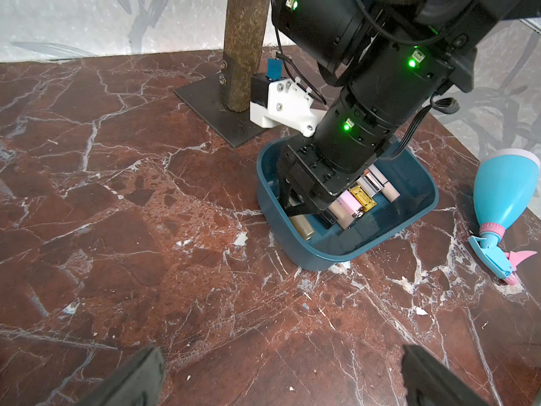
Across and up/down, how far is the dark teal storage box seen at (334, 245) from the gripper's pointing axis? Right: 7.3 centimetres; down: 9.3 centimetres.
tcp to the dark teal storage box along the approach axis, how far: 22.0 centimetres.
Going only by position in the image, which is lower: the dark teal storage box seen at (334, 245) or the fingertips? The fingertips.
